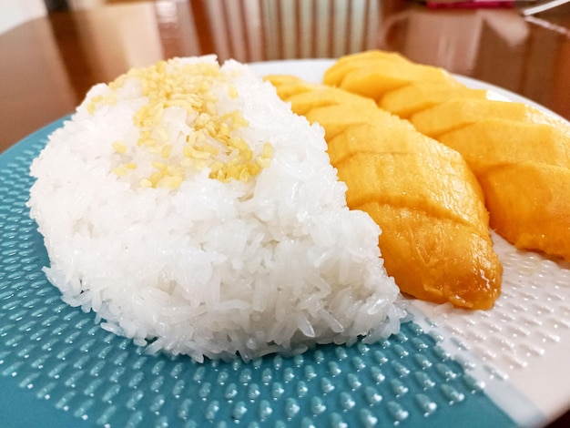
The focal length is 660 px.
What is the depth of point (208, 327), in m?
0.16
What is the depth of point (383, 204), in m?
0.18
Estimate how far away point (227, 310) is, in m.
0.16
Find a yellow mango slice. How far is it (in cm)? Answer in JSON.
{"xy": [412, 200], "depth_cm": 18.0}
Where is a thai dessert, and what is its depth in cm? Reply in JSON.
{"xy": [206, 218], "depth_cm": 16.6}
